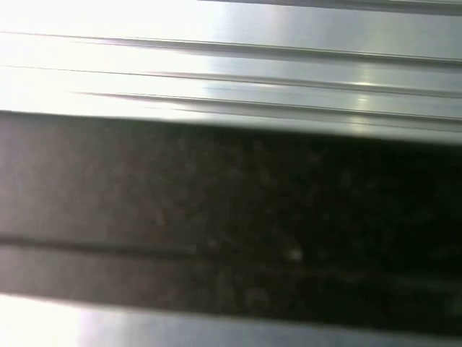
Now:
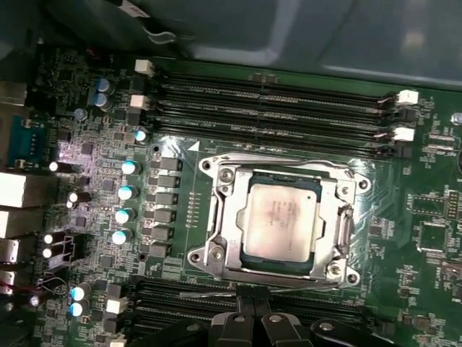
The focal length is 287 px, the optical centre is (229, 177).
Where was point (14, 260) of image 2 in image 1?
out of view
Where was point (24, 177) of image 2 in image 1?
out of view
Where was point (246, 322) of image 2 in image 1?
on the gripper
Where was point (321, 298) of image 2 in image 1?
out of view
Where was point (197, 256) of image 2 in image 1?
out of view
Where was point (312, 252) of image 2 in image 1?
out of view
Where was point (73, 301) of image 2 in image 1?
out of view
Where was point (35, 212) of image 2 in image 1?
out of view
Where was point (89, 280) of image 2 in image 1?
out of view
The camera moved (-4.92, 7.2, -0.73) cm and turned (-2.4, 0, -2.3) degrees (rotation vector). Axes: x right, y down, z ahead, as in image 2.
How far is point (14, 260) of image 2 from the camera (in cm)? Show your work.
In image 1: out of view, so can't triangulate
Depth by eye ~ 16.0 cm
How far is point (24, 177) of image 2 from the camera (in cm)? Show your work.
In image 1: out of view, so can't triangulate
Depth by eye ~ 14.7 cm
